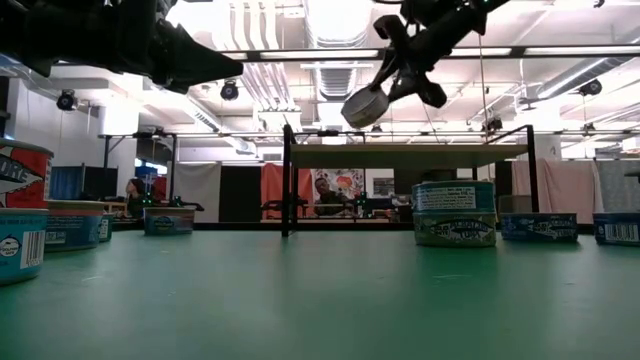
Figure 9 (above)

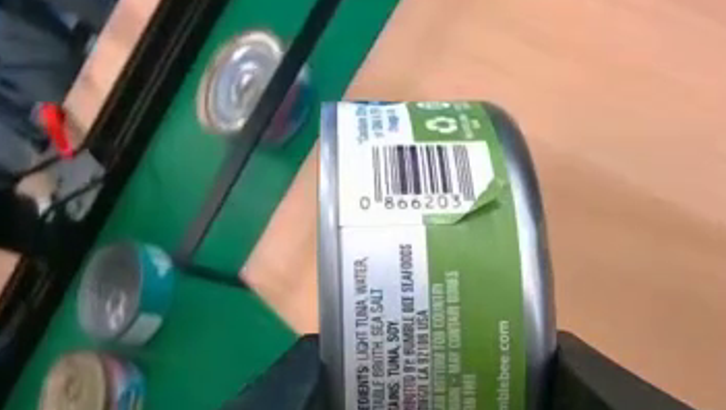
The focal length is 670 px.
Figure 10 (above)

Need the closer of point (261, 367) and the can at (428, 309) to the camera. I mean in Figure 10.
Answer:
The can at (428, 309).
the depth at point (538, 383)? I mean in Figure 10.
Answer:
9.3 cm.
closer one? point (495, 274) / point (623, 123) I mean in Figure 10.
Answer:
Point (495, 274).
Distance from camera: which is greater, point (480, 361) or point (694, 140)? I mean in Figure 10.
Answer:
Point (694, 140).
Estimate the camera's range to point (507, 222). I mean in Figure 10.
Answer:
9.7 cm.
